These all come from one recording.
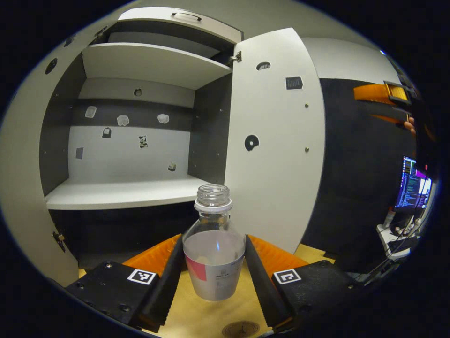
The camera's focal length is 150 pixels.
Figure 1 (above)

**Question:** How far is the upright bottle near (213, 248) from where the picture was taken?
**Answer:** 107 millimetres

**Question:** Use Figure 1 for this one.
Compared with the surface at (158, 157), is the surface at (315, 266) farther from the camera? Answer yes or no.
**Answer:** no

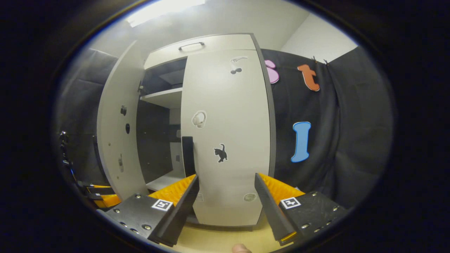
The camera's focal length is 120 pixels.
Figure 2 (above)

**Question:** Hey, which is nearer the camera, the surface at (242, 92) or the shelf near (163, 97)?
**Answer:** the surface at (242, 92)

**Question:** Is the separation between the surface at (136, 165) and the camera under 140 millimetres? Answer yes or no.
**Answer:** no

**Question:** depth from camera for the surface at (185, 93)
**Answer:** 327 millimetres

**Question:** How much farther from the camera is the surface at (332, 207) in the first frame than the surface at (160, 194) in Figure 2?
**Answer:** 712 millimetres

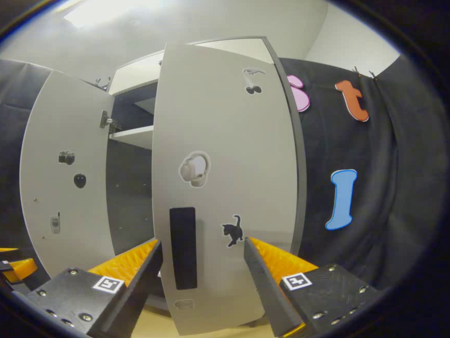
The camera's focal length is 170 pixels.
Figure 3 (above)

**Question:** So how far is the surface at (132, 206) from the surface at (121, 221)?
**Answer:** 78 millimetres

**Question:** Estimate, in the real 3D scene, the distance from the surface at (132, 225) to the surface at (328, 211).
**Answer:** 818 millimetres

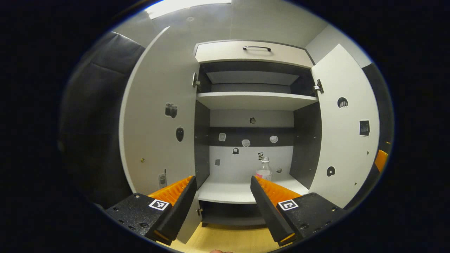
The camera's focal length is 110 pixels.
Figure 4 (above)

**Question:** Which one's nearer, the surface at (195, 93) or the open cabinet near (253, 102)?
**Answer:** the surface at (195, 93)

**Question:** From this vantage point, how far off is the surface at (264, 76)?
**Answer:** 462 millimetres

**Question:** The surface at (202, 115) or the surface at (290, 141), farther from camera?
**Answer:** the surface at (290, 141)

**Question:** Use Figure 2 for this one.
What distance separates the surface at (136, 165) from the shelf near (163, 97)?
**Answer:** 341 millimetres

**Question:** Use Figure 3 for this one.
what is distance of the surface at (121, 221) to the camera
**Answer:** 444 millimetres

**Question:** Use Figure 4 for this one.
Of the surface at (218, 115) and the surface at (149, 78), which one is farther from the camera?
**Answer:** the surface at (218, 115)

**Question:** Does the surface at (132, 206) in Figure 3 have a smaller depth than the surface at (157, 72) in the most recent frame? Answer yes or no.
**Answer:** no

